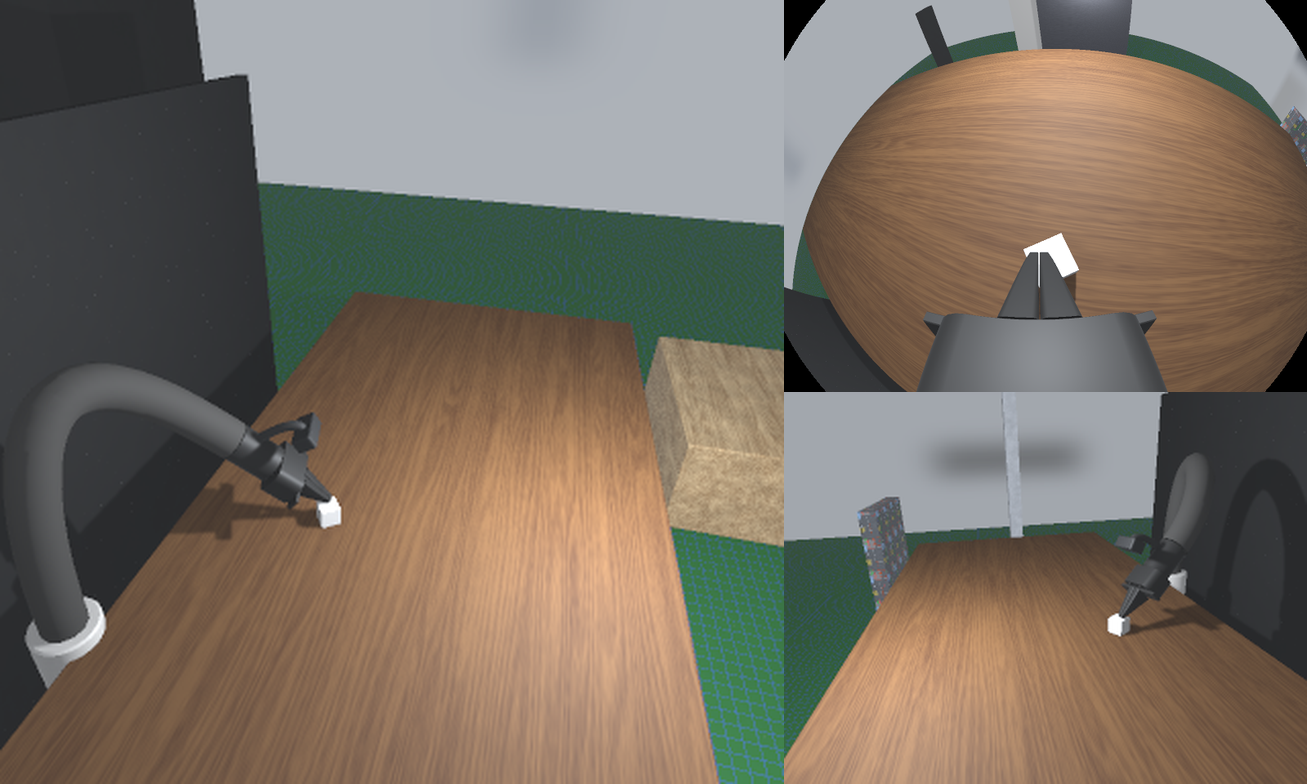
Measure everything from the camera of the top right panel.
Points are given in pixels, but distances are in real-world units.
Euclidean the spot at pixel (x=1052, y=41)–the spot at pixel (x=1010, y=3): 1306 mm
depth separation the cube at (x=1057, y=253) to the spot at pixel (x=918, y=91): 266 mm
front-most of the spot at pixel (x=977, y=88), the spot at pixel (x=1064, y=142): The spot at pixel (x=1064, y=142)
